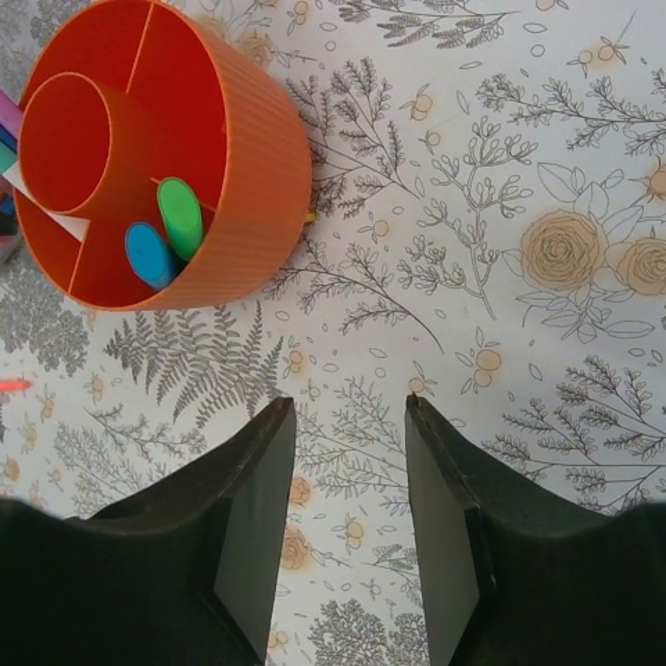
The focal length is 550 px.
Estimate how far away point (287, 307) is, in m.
0.336
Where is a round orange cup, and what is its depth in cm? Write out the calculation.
Pixel: (86, 142)
Opposite edges: (20, 131), (159, 164)
Apparent size = √((159 - 20)² + (164 - 131)²) = 143 px
Actual size ≈ 6.8 cm
Depth = focal length × actual size / apparent size = 550 × 6.8 / 143 = 26.2 cm
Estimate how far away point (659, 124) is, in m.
0.245
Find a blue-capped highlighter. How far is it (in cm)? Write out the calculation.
Pixel: (154, 264)
Opposite edges: (129, 229), (169, 283)
Apparent size = √((169 - 129)² + (283 - 229)²) = 67 px
Actual size ≈ 2.8 cm
Depth = focal length × actual size / apparent size = 550 × 2.8 / 67 = 23.0 cm
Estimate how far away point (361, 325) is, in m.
0.315
